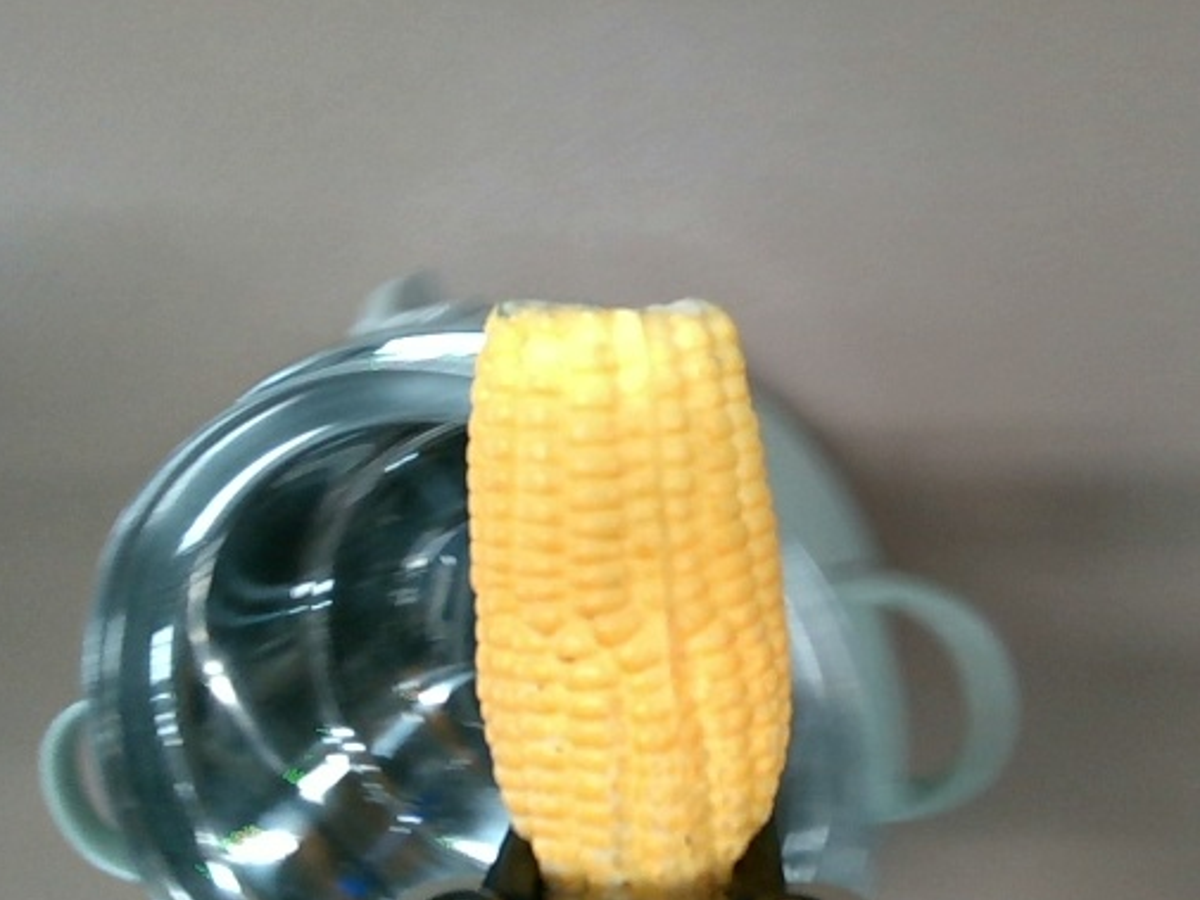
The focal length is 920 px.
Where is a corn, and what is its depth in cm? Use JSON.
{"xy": [626, 568], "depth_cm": 11.7}
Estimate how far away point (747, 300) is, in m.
0.35
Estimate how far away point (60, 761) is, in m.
0.32
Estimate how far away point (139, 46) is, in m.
0.37
